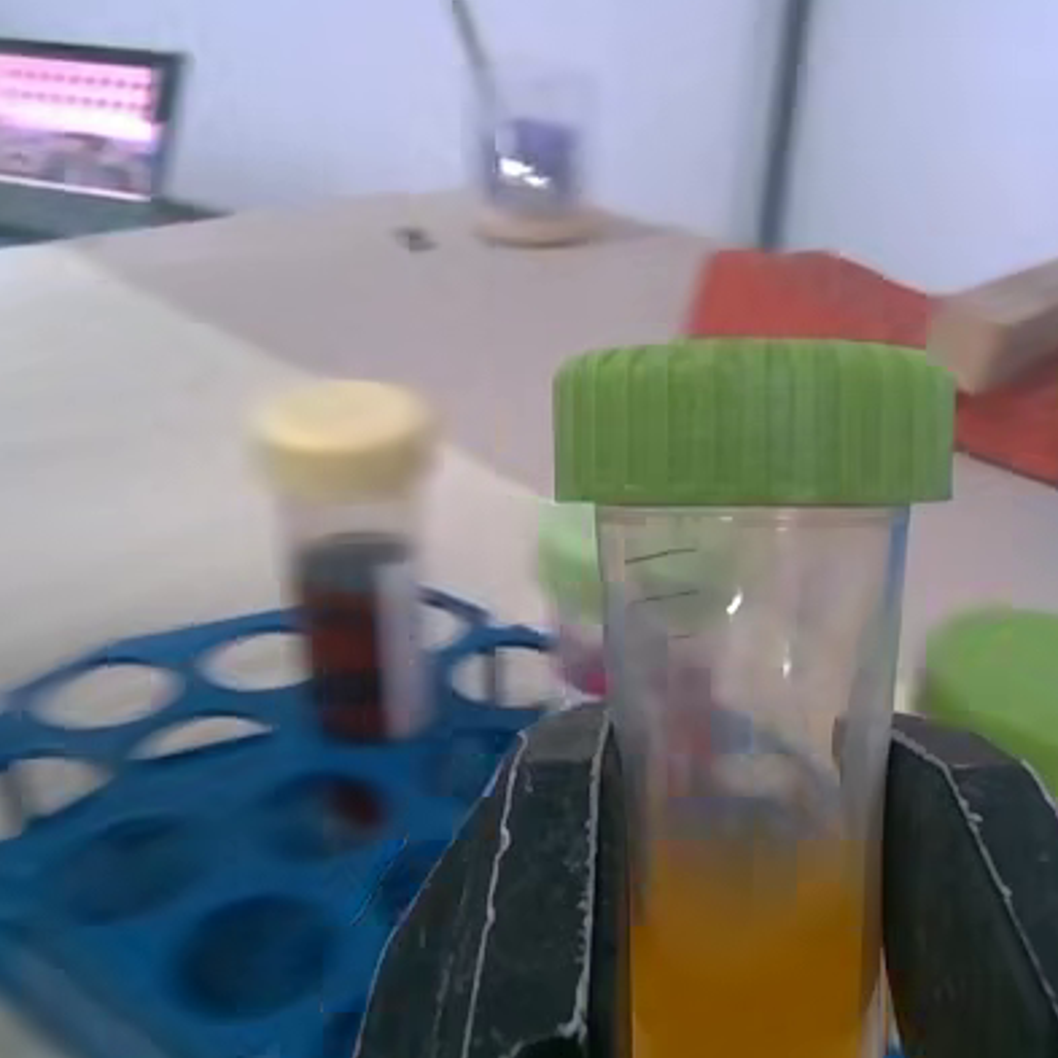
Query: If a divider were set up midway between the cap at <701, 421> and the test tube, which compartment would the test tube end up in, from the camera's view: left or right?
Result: left
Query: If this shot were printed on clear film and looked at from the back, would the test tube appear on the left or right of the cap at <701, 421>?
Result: right
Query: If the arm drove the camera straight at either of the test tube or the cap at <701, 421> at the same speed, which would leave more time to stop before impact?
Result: the test tube
